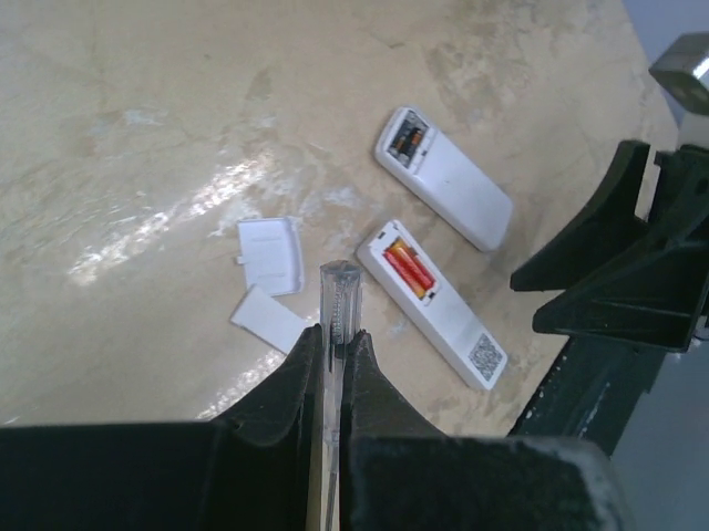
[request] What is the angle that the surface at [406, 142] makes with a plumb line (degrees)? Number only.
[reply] 90
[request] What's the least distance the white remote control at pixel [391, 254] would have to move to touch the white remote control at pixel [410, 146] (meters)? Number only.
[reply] 0.04
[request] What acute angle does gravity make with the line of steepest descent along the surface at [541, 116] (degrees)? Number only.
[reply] 90
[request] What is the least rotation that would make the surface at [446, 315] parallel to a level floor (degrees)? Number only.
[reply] 2
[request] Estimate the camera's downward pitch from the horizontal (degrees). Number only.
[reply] 59
